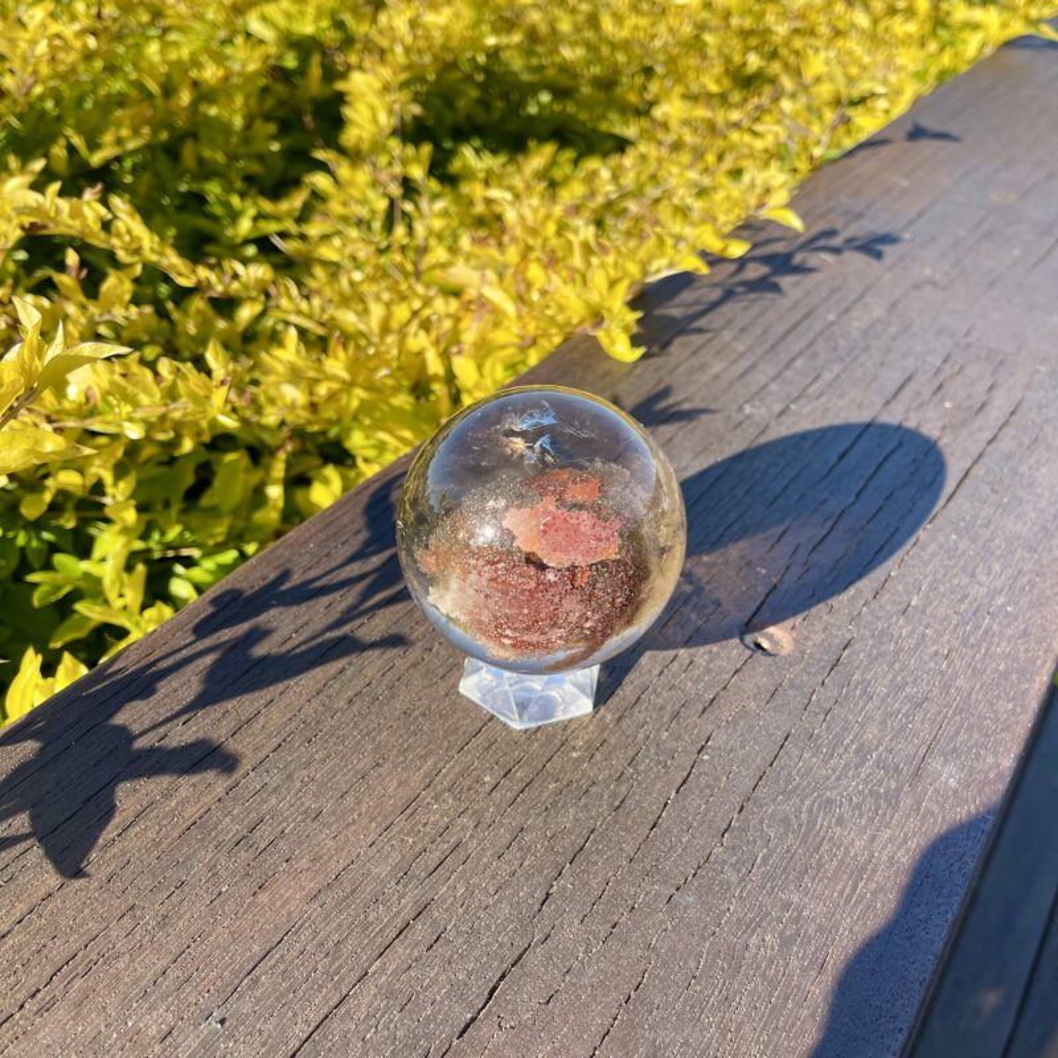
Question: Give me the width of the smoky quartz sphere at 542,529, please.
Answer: ~6.4 centimetres

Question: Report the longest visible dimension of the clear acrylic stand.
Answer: ~3.3 centimetres

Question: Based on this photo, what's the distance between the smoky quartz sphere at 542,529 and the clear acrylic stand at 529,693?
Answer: ~5.9 centimetres

